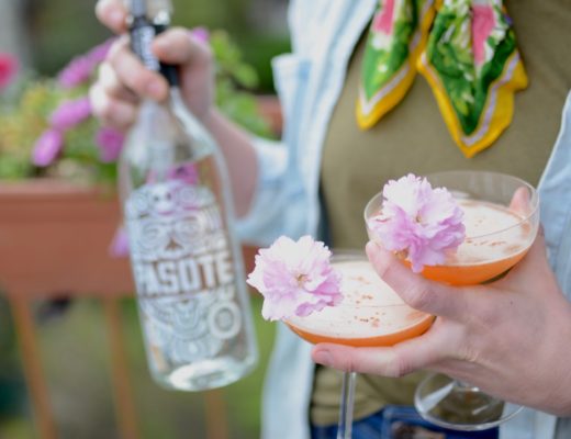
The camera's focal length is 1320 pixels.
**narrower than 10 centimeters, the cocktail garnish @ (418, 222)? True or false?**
True

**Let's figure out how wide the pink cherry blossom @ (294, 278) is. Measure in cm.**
4.8 centimeters

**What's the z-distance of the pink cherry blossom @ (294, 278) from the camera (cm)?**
69.1 centimeters

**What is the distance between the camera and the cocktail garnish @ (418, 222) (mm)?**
686 millimeters

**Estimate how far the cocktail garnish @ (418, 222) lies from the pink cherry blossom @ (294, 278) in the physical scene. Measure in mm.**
71 millimeters

